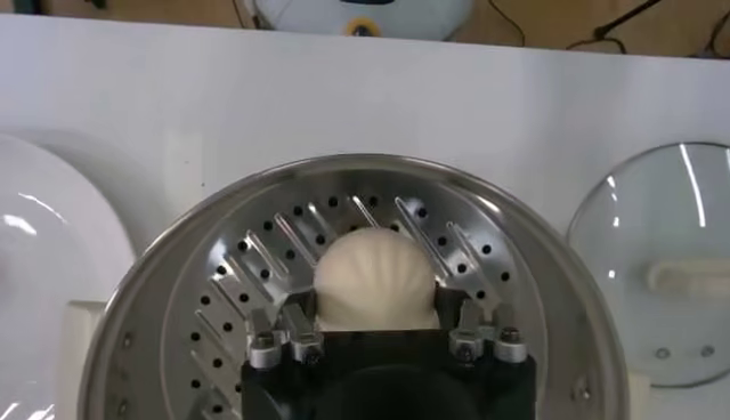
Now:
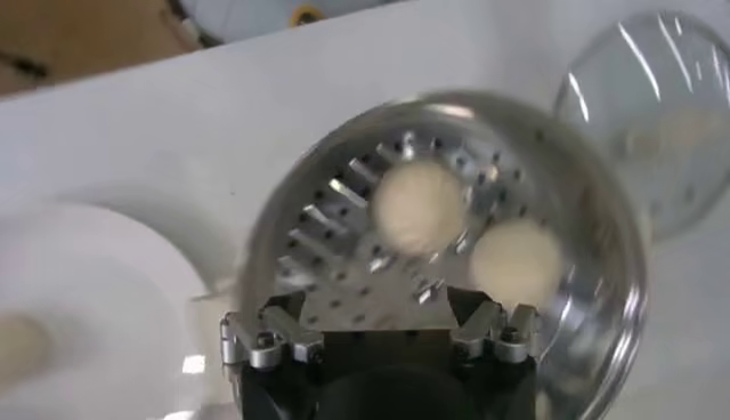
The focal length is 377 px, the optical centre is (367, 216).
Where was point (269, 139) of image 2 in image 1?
[258, 140]
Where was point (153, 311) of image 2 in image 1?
[73, 280]
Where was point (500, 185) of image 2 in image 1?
[481, 281]
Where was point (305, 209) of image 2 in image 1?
[242, 235]
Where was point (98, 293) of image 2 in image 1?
[20, 242]
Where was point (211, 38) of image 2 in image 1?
[265, 21]
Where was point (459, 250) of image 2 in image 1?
hidden
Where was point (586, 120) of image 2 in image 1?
[615, 227]
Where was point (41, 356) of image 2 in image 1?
out of view
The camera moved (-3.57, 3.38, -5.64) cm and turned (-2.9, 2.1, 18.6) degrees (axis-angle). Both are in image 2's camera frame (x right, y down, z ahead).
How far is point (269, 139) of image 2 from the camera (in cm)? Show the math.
In image 1: (258, 140)
Lens distortion: small
With the camera's turn undone = (258, 140) rotated by (2.9, -2.1, -18.6) degrees = (220, 161)
Disparity in x = 220 − 269 = -49 px
Pixels from centre = 220 − 367 = -147 px
Depth = (focal length × move right − pixels from centre × move ahead) / disparity = (377 × (-3.57) − (-147) × (-5.64)) / (-49) = (-1345.89 − 829.08) / (-49) = -2174.97 / (-49) = 44.4 cm
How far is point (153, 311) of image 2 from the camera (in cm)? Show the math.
In image 1: (73, 280)
Lens distortion: small
With the camera's turn undone = (73, 280) rotated by (2.9, -2.1, -18.6) degrees = (88, 356)
Disparity in x = 88 − 153 = -65 px
Pixels from centre = 88 − 367 = -279 px
Depth = (focal length × move right − pixels from centre × move ahead) / disparity = (377 × (-3.57) − (-279) × (-5.64)) / (-65) = (-1345.89 − 1573.56) / (-65) = -2919.45 / (-65) = 44.9 cm
